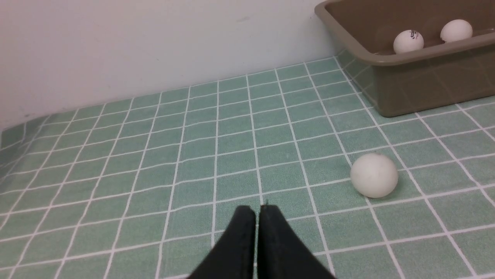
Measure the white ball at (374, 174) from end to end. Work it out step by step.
Real span ≈ 3.9 cm
Edges: (374, 153), (374, 197)
Span in the image = 197 - 153 = 44 px
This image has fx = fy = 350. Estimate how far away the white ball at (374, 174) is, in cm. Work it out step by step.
Distance from the camera = focal length * real span / span in the image = 350 * 3.9 / 44 = 31.0 cm
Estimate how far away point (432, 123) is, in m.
0.383
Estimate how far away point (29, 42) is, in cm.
50.2
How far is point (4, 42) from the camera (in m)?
0.498
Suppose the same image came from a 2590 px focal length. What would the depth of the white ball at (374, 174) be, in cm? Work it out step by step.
Distance from the camera = focal length * real span / span in the image = 2590 * 3.9 / 44 = 229.6 cm
